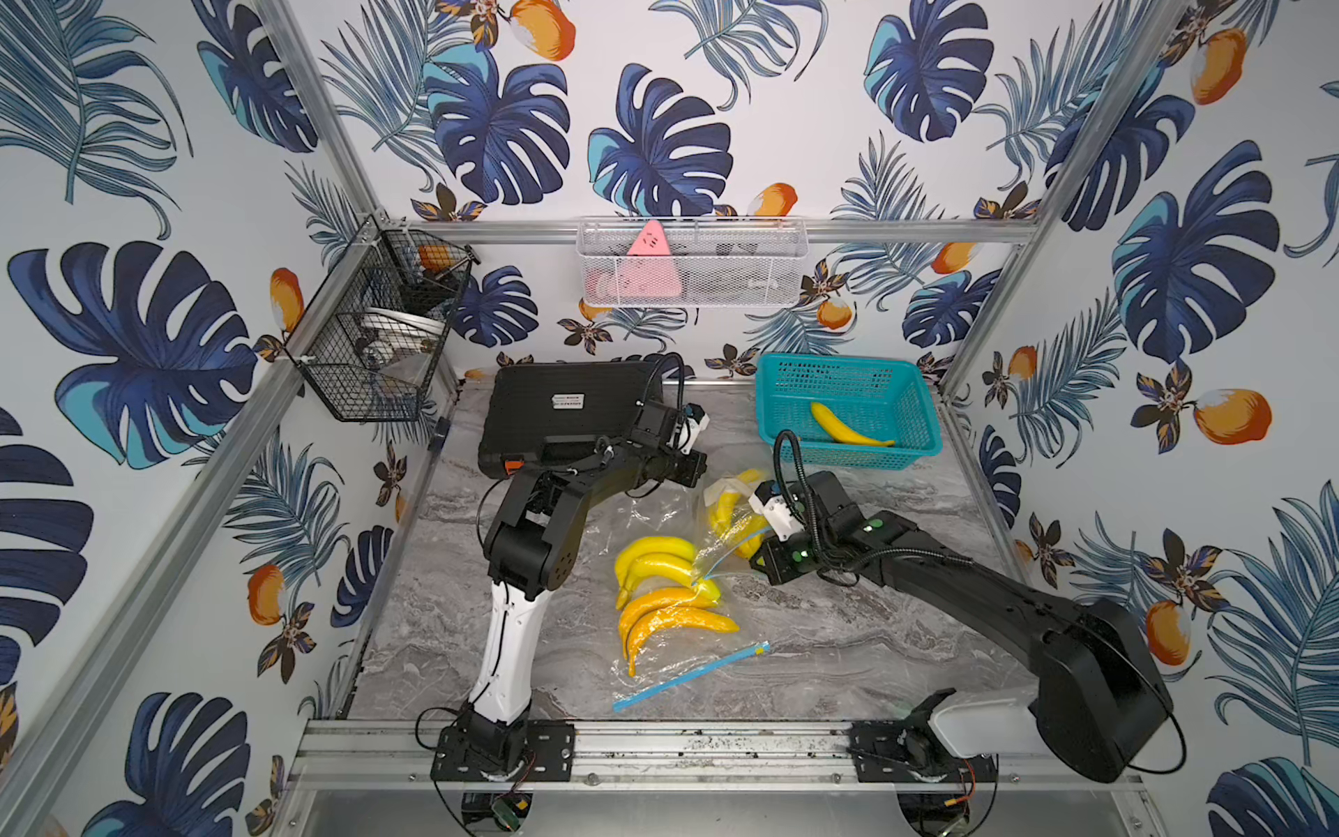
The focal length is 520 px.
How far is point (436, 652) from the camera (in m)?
0.85
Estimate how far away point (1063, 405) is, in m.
0.90
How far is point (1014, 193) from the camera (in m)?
0.92
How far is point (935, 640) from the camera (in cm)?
86.5
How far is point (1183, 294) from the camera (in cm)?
68.4
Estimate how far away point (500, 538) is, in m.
0.59
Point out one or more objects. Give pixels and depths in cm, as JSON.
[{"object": "black plastic tool case", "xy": [561, 411], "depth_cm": 109.2}, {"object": "pink triangular item", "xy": [648, 264], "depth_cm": 93.9}, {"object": "aluminium front rail", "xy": [609, 753], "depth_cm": 77.1}, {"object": "black wire basket", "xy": [368, 346], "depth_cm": 85.1}]
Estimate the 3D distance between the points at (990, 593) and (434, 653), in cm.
80.6
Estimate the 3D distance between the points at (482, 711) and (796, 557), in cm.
45.4
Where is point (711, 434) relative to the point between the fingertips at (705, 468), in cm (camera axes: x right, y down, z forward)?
2.1, -7.0, 11.6
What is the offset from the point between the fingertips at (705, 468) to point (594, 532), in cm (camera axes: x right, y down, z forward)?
-20.7, 11.2, -8.8
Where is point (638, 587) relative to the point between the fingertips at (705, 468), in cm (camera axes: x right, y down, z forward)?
-12.5, 20.4, -11.8
